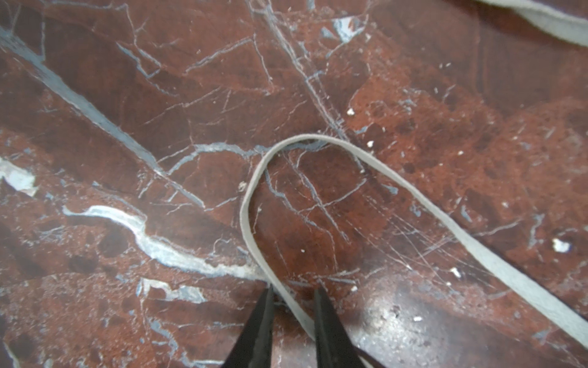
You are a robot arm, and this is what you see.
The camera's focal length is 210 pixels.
**Question:** How far from the camera would you say the spot at [408, 176] is (inches)? Leave out the unit.
**Answer:** 4

**Question:** quick q: the spot at [499, 109] under 6.4 in from the cam?
**Answer:** Yes

**Question:** I want to know how far the spot at [394, 131] is from the camera. [inches] Leave out the unit.
**Answer:** 4

**Question:** what is distance of the spot at [359, 153] to the camera
[inches] Leave out the unit.
**Answer:** 3

